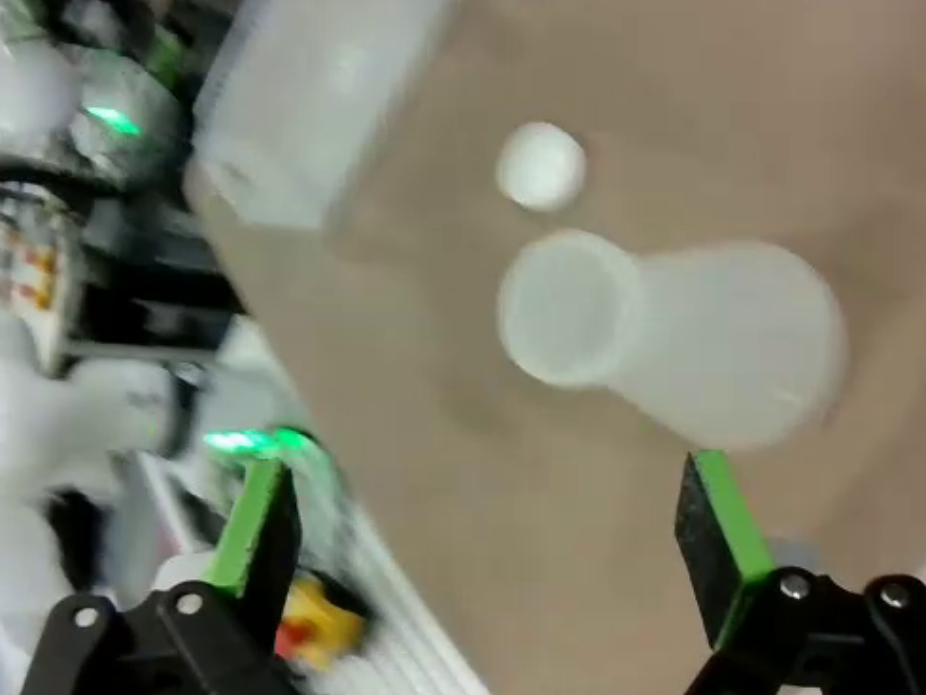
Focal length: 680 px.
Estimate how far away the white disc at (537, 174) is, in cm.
43.8
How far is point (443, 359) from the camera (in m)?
0.474
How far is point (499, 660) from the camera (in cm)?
39.7
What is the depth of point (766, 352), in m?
0.253
